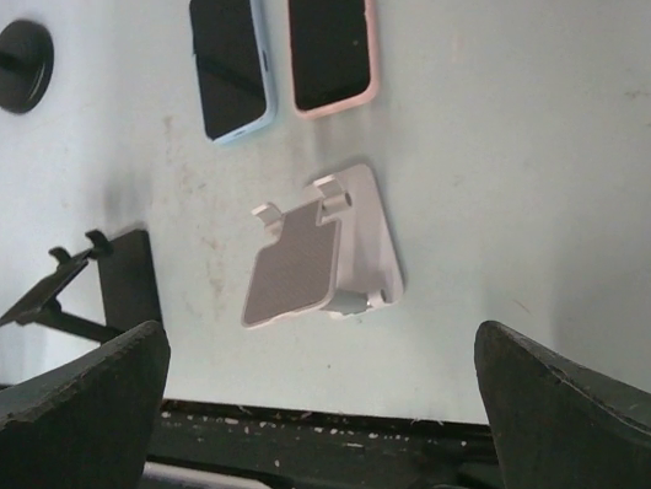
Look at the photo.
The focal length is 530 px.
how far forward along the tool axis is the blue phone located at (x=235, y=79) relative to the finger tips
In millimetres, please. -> That'd be 341 millimetres.
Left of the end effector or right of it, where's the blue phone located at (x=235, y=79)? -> Should be left.
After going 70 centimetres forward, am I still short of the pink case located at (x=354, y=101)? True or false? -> false
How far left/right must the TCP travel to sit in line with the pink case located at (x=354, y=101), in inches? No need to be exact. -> Just about 1 inch to the right.
